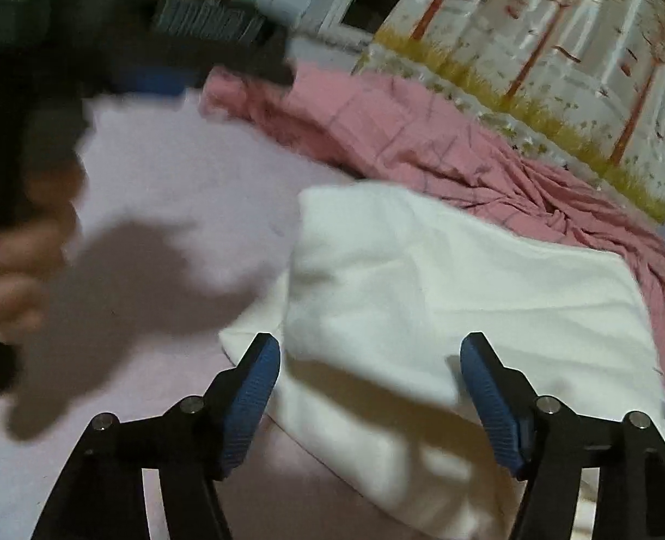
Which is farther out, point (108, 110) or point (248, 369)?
Point (108, 110).
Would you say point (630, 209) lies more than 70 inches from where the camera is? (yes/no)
No.
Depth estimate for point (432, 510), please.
5.4 inches.
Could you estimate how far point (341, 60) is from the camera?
48.1 inches.
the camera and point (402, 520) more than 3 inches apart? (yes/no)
Yes.
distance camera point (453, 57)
36.6 inches.
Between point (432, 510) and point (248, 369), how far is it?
5.2 inches.
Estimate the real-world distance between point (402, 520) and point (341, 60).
58.5 inches.
